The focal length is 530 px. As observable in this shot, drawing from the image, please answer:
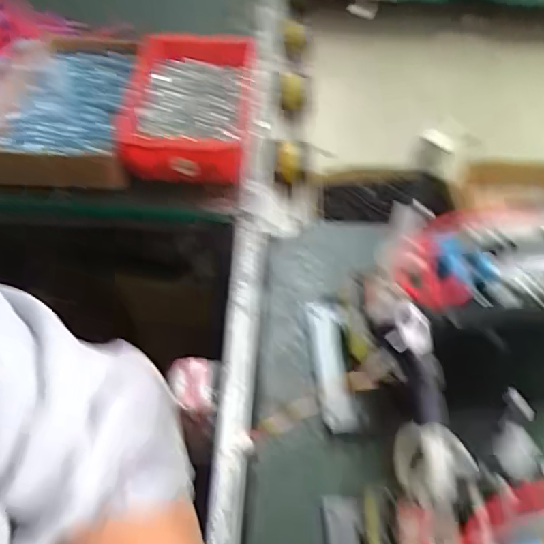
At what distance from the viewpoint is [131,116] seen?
2.000ft

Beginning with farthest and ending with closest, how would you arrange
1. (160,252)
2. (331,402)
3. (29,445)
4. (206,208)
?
(160,252) → (206,208) → (331,402) → (29,445)

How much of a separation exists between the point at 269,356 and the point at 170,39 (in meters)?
0.418

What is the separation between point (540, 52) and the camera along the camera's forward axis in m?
0.920

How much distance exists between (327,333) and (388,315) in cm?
8.6

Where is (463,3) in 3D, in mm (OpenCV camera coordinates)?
(327, -458, 898)

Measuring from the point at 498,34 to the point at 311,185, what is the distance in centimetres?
53.5

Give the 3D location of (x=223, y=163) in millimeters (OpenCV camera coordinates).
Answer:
(-51, -115, 555)

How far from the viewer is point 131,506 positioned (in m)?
0.270

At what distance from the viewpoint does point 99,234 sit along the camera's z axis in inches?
39.13

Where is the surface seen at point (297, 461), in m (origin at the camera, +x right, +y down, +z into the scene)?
(0.019, 0.143, 0.396)

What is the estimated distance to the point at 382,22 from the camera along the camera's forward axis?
2.811 ft

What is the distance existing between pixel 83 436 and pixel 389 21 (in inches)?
32.07

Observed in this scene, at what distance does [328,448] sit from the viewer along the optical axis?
404 millimetres

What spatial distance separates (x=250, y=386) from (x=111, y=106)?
382mm

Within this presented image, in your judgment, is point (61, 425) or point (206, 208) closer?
point (61, 425)

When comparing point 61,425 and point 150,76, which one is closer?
point 61,425

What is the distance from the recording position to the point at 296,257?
0.523 meters

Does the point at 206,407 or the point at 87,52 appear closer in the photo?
the point at 206,407

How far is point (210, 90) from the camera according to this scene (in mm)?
629

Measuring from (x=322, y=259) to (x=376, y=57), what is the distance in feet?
1.739

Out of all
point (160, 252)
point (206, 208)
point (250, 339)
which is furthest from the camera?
point (160, 252)

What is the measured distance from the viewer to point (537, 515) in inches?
9.67
